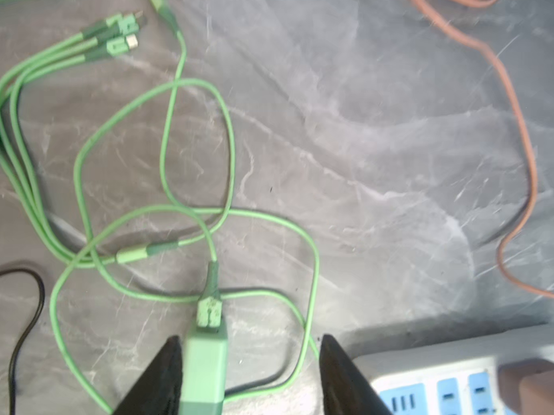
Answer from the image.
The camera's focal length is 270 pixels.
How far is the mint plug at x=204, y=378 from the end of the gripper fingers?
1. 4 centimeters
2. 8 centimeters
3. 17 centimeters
2
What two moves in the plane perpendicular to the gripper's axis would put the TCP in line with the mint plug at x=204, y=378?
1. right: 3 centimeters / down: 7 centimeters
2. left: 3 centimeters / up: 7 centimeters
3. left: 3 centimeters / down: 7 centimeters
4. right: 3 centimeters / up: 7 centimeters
3
